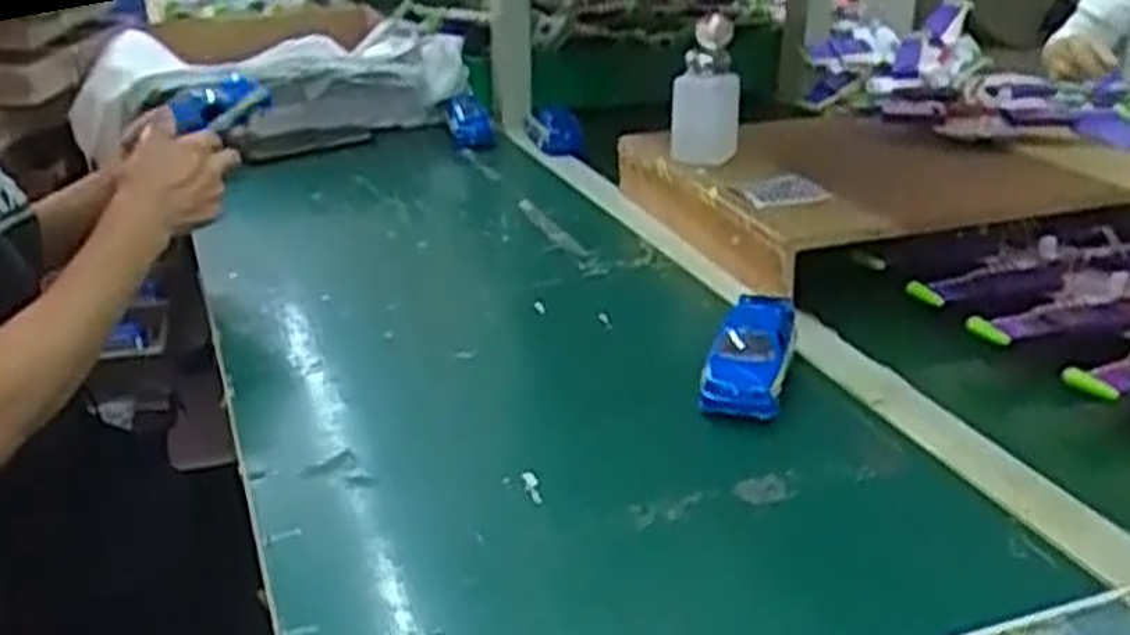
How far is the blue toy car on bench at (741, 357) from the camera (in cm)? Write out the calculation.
Edges: (746, 294), (746, 419)
Actual size ~ 8.4 cm
Apparent size = 419 - 294 = 125 px
Focal length ~ 1110 px
Depth = focal length * actual size / apparent size = 1110 * 8.4 / 125 = 74.6 cm
